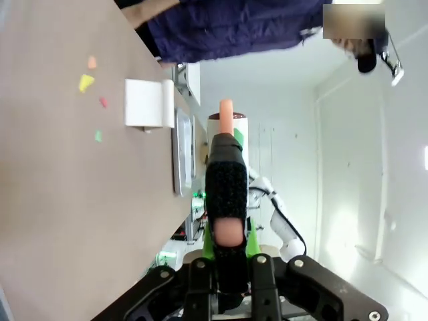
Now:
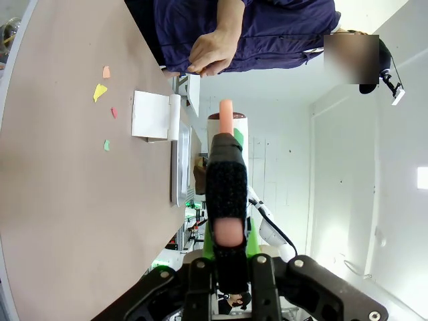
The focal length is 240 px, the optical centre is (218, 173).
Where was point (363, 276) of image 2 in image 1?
[373, 261]
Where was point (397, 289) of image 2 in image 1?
[408, 273]
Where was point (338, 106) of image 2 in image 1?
[341, 89]
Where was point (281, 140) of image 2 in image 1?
[286, 125]
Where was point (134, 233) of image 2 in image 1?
[133, 225]
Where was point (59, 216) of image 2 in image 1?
[47, 208]
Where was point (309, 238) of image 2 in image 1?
[319, 223]
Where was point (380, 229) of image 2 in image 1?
[389, 212]
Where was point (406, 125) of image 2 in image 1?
[411, 105]
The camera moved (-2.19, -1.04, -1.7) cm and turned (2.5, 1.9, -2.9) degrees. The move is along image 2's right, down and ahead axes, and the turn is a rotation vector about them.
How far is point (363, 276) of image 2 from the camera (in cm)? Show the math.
In image 1: (373, 261)
Lens distortion: too large to triangulate
Depth by eye ≈ 215.6 cm
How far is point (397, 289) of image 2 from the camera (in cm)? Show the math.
In image 1: (408, 273)
Lens distortion: too large to triangulate
Depth by eye ≈ 162.6 cm
